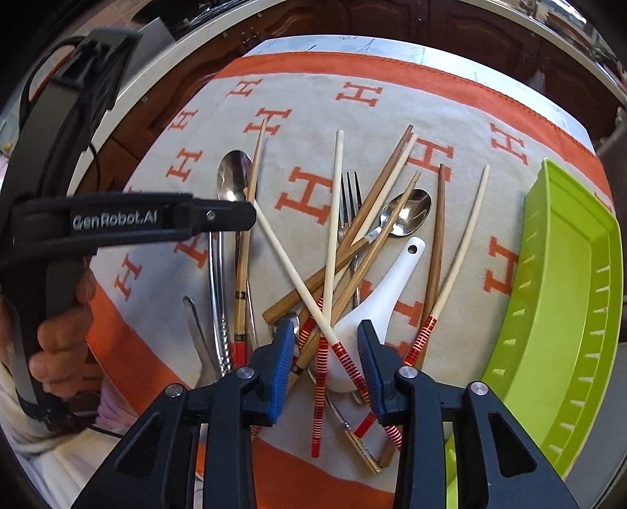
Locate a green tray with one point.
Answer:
[564, 297]

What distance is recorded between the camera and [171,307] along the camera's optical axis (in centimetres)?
18.7

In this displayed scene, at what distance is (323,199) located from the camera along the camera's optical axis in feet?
0.614

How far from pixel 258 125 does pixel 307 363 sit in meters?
0.244

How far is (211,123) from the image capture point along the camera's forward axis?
0.820 feet

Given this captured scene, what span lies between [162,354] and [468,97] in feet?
1.437

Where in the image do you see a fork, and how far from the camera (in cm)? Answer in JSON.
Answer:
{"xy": [350, 204], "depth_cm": 18.2}

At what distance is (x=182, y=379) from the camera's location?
0.551 feet

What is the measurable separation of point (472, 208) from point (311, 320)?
0.503 ft

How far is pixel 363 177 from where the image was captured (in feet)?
0.613

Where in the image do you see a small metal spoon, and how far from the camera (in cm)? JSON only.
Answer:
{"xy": [407, 211], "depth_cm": 16.6}

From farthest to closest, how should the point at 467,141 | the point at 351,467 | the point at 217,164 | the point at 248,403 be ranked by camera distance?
the point at 217,164 → the point at 467,141 → the point at 351,467 → the point at 248,403

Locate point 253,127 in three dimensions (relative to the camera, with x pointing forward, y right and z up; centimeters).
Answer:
(22.9, -8.0, 16.0)

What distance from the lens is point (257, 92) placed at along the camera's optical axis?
0.251m

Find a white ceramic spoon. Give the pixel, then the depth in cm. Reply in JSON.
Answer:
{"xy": [376, 301], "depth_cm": 14.8}

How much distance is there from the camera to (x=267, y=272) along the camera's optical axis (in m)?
0.179

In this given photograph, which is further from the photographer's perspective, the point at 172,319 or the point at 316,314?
the point at 172,319

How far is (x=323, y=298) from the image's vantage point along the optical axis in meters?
0.156

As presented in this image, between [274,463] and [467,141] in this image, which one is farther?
[467,141]

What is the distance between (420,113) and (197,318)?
0.956 ft

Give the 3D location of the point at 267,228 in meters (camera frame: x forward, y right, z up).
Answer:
(0.186, -0.045, 0.032)
